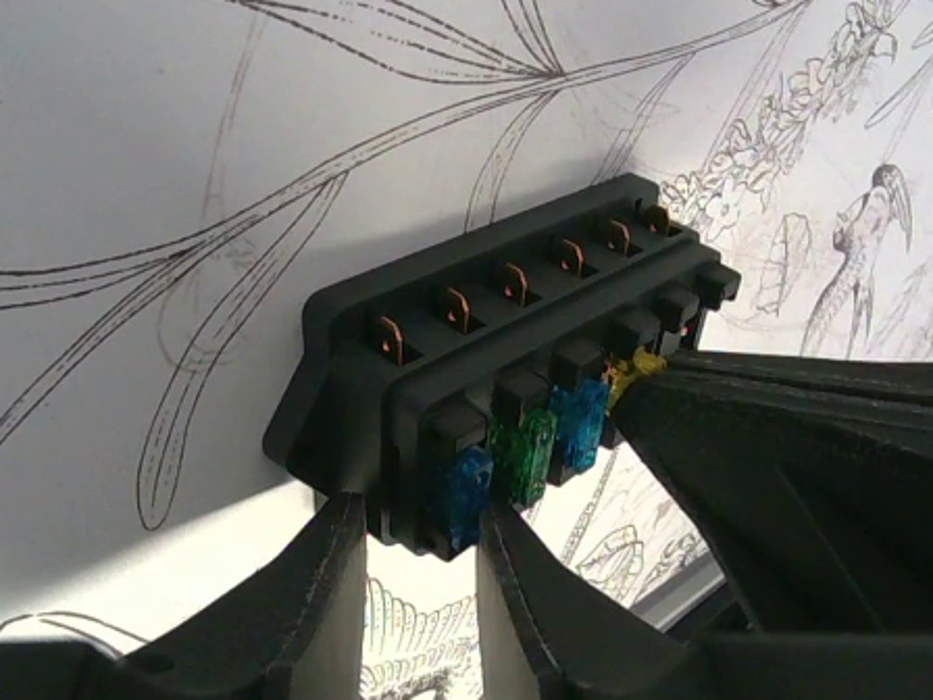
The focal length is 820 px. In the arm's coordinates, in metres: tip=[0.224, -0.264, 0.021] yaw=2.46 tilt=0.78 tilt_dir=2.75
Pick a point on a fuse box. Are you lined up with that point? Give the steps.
Fuse box: at (492, 357)
Spot straight below the gripper: (395, 511)
Gap right in the image ≈ 0.017 m
Gap up in the image ≈ 0.028 m
Image right, in the arm's axes = (cos(yaw), sin(yaw)) = (cos(2.46), sin(2.46)) = (-0.777, 0.630)
Image up, in the arm's axes = (-sin(yaw), cos(yaw)) = (-0.630, -0.777)
Move = gap right × image right + gap up × image up = 0.017 × (-0.777, 0.630) + 0.028 × (-0.630, -0.777) = (-0.031, -0.011) m
Target = tip + move = (0.224, -0.264) + (-0.031, -0.011) = (0.193, -0.275) m
Length of the move = √((-0.031)² + (-0.011)²) = 0.033 m
Lined up (within 0.02 m)? 0.033 ≥ 0.02, so no
